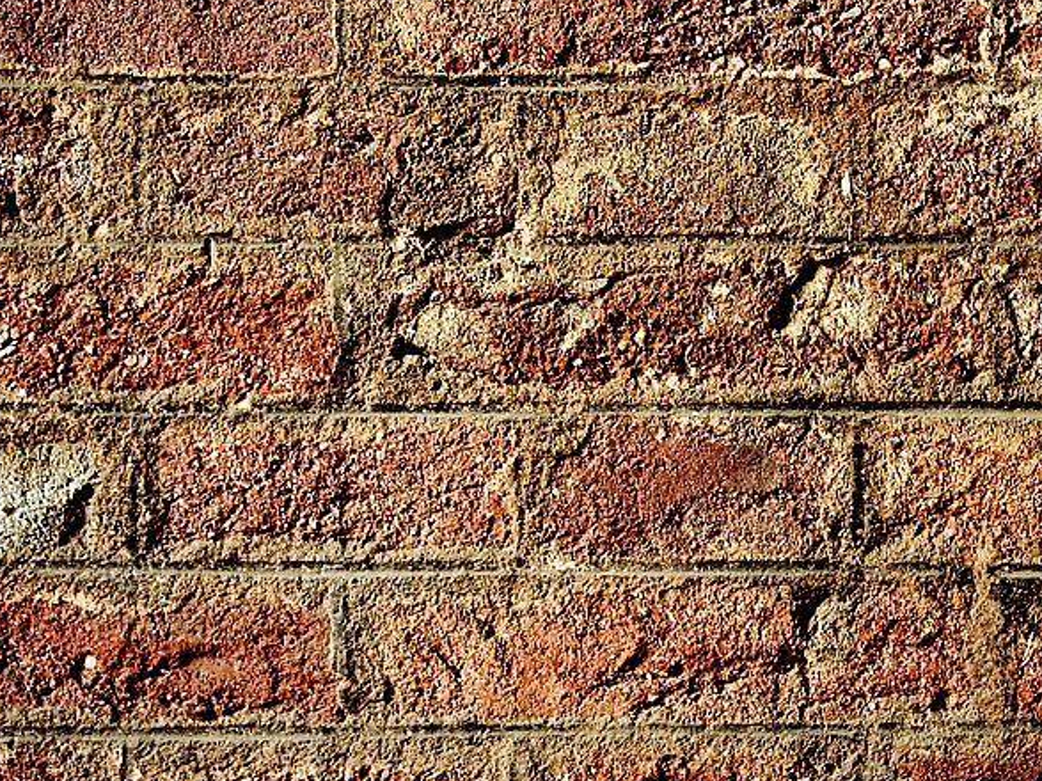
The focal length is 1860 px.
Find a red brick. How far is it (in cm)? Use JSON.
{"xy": [671, 11], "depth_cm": 63.1}
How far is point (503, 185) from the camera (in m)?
0.631
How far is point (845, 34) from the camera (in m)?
0.631
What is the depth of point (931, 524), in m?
0.632
